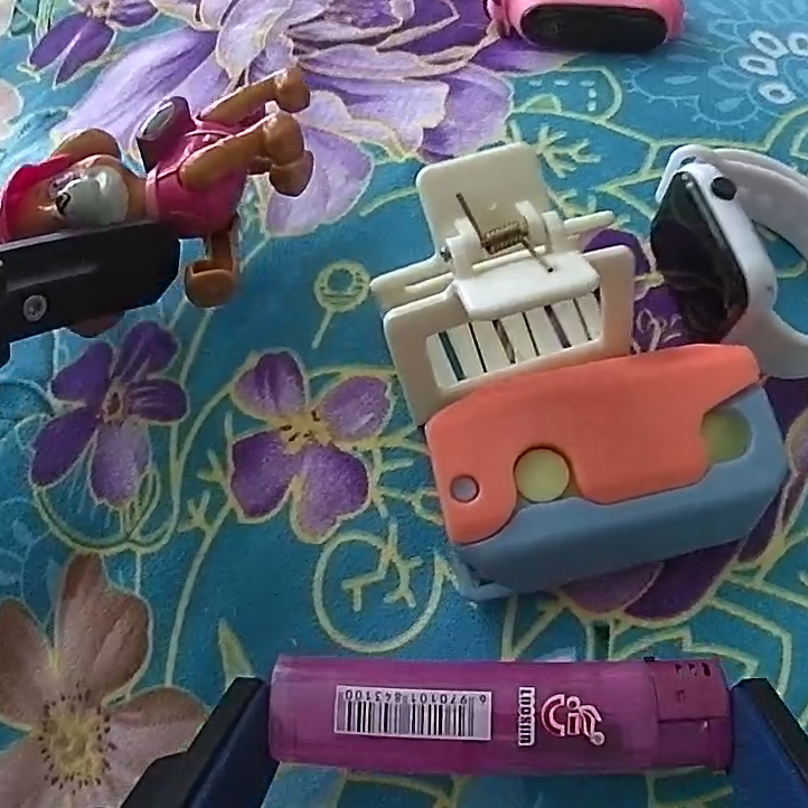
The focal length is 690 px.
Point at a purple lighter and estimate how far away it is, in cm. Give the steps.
Location: (388, 715)
Opposite edges: (500, 663), (500, 774)
Size in the image = 774 - 663 = 111 px
Actual size ≈ 1.9 cm
Distance = focal length × actual size / size in the image = 690 × 1.9 / 111 = 11.8 cm
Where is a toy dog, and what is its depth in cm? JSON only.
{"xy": [203, 159], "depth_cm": 12.1}
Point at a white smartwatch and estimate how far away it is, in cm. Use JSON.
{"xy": [719, 271], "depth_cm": 13.0}
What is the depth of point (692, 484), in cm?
12.5
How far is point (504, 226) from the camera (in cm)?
11.4
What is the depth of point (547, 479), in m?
0.127
